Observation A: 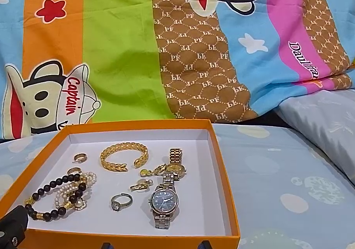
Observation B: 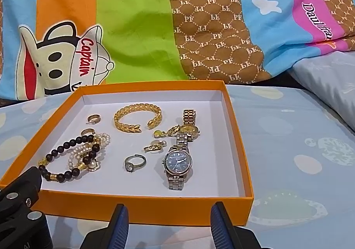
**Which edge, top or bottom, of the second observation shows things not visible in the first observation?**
Bottom

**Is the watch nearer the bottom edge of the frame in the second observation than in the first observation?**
No

